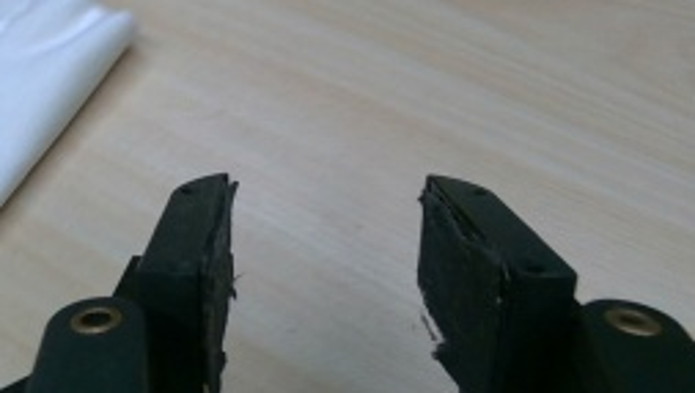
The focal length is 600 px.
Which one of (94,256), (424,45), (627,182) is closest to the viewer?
(94,256)

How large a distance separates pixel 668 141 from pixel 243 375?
0.448 ft

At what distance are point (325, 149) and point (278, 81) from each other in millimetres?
29

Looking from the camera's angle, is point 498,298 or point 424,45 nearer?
point 498,298

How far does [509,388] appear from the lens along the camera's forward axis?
0.074 m

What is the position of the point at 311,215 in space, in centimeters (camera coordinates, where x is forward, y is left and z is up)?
(16.2, 1.0, -0.5)

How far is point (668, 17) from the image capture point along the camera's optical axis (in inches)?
8.20

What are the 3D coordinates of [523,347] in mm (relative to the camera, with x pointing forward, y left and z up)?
(73, -20, -18)

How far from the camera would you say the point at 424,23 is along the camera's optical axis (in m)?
0.201

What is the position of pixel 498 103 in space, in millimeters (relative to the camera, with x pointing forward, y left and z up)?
(186, -45, 28)

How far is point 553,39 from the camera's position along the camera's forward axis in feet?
0.658

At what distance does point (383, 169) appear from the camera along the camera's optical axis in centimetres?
17.1

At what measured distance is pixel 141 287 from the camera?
0.231 feet

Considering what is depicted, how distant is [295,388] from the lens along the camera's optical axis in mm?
139

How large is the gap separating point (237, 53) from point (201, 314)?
13.4 centimetres

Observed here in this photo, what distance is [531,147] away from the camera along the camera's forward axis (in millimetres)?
178

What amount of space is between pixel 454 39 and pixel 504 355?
14.3 cm

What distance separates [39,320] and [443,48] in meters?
0.144

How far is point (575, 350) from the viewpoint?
0.071 meters

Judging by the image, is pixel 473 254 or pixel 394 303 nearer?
pixel 473 254

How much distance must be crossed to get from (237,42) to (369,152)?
59 mm

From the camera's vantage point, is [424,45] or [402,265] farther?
[424,45]

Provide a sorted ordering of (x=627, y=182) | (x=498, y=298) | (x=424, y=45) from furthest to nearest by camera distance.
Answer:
(x=424, y=45) > (x=627, y=182) > (x=498, y=298)
